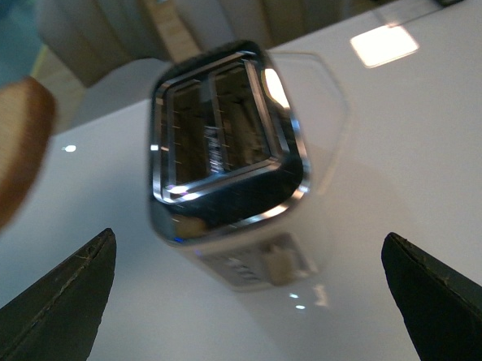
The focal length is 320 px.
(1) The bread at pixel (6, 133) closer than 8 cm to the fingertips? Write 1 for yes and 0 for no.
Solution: 0
